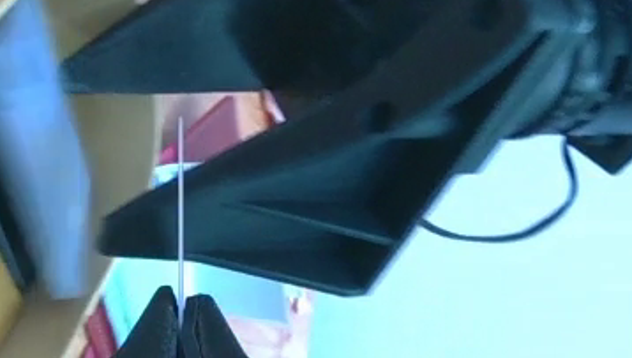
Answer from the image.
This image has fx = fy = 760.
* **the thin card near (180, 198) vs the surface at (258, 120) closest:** the thin card near (180, 198)
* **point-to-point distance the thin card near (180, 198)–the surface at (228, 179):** 1.3 centimeters
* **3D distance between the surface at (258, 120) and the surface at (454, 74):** 30.4 centimeters
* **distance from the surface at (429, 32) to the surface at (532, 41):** 2.2 centimeters
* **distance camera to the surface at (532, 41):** 17.6 centimeters
